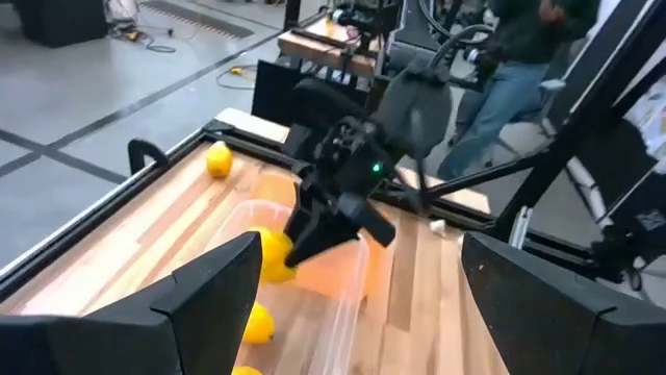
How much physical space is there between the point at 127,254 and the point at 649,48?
862mm

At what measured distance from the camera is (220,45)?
376.4 centimetres

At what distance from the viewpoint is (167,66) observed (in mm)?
3087

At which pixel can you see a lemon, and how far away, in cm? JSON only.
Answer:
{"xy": [273, 255], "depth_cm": 35.4}

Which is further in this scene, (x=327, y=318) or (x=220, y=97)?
(x=220, y=97)

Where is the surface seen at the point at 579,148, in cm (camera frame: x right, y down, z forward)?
(44.7, -7.7, 61.2)

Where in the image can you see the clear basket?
[343, 302]

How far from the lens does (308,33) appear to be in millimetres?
1800

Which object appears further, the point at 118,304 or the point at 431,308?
the point at 431,308

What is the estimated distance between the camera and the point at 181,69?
3097 millimetres

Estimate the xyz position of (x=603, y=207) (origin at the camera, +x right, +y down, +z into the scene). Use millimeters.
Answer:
(2296, 147, 2858)

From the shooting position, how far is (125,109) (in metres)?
2.406

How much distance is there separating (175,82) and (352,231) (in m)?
3.052

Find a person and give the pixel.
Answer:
[520,63]

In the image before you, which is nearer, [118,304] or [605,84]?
[118,304]

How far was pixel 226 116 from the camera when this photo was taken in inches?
36.43

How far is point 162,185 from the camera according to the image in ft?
2.172

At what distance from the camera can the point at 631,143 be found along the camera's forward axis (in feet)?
9.079

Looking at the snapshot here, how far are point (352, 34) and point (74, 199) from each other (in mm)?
1672

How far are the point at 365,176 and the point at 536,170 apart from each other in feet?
1.592
